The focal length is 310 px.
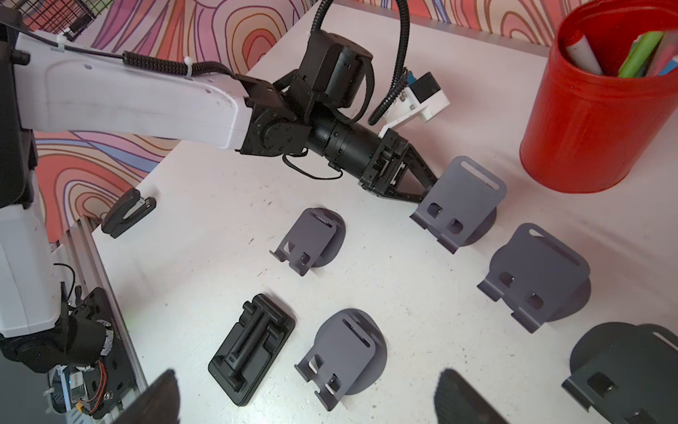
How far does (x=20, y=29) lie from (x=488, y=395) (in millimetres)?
495

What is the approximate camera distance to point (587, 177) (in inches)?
14.17

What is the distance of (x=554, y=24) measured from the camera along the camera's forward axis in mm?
485

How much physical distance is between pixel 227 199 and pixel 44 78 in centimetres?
34.0

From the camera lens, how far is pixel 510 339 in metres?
0.339

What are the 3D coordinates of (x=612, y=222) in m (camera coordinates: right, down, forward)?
(0.288, 0.010, 0.362)

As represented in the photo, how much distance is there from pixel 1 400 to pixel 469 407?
770 mm

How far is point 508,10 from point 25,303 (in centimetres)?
75.2

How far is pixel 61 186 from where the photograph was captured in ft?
1.946

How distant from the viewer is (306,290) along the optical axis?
1.383ft

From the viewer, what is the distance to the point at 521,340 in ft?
1.102

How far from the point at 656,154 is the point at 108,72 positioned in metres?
0.556

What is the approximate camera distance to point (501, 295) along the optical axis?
0.333 meters

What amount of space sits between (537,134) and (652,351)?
20.3cm

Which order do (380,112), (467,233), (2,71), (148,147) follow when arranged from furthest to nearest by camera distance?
(148,147)
(380,112)
(467,233)
(2,71)

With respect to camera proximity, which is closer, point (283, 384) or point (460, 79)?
point (283, 384)

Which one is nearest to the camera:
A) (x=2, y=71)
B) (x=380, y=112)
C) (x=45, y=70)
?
(x=2, y=71)

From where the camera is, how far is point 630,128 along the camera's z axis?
0.297 meters

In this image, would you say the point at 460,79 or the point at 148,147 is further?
the point at 148,147

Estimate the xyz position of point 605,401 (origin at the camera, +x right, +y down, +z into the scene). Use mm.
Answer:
(212, 141, 274)

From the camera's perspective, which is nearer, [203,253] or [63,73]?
[63,73]

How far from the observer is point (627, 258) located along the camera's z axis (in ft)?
1.128

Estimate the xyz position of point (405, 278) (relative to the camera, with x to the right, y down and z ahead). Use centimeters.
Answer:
(7.9, 7.6, 39.4)
